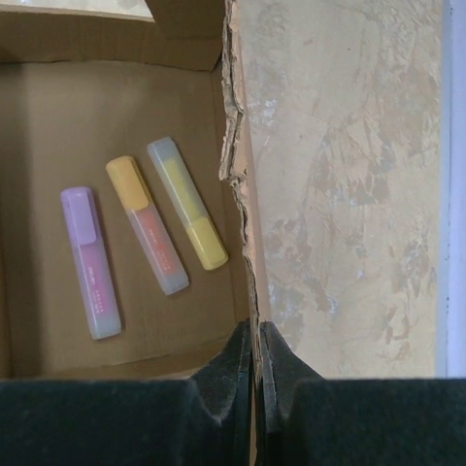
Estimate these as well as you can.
Prompt: If a line-scan sensor read this frame column by column starting from the right edge, which would it capture first, the purple highlighter at x=75, y=196 or the yellow highlighter at x=164, y=152?
[A] the yellow highlighter
[B] the purple highlighter
Response: [A] the yellow highlighter

Prompt: Which half of a non-mirrored copy of this photo contains the part of the box at x=92, y=83, left or right?
[A] right
[B] left
Response: [B] left

Prompt: Is a leftward move in the image the correct choice for getting from the purple highlighter at x=75, y=196 to the yellow highlighter at x=164, y=152?
[A] yes
[B] no
Response: [B] no

Prompt: When laying out callouts, which side of the orange highlighter at x=124, y=174, right or left, is nearer the gripper?
[A] right
[B] left
Response: [A] right

